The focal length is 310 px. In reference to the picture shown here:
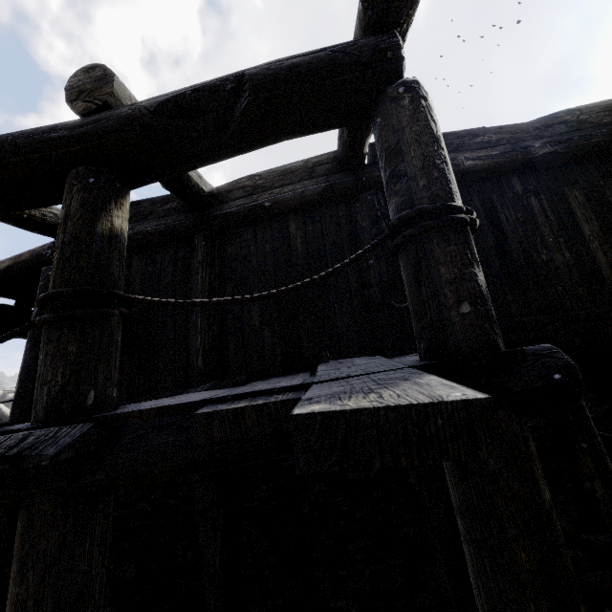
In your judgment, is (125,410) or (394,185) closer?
(125,410)

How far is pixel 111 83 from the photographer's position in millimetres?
2303

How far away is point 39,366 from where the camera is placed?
70.5 inches

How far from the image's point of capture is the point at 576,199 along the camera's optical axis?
4.07 metres

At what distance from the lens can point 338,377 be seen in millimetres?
1527

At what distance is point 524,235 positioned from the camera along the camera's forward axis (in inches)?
157

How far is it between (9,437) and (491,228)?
4.94 m

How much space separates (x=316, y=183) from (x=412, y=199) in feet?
9.11

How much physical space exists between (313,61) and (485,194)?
3.26m

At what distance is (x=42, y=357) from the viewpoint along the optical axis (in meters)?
1.79

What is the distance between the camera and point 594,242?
12.7ft

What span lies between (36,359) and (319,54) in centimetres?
486

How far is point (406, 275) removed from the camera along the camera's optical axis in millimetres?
1844

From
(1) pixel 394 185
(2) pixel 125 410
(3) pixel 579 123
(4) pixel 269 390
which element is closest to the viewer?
(4) pixel 269 390

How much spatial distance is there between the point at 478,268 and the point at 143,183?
2.49 m

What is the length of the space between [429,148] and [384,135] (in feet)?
1.09

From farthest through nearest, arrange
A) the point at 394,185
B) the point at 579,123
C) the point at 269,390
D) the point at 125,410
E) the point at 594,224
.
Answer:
the point at 579,123 → the point at 594,224 → the point at 394,185 → the point at 125,410 → the point at 269,390

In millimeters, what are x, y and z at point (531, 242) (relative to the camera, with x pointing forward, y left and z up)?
(3963, -2916, 824)

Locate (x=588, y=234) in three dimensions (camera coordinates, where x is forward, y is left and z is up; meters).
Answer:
(3.92, -3.62, 0.91)

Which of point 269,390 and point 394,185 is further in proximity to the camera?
point 394,185

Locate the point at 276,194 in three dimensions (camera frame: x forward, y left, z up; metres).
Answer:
(4.35, 0.41, 1.58)

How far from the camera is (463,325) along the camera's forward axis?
62.1 inches
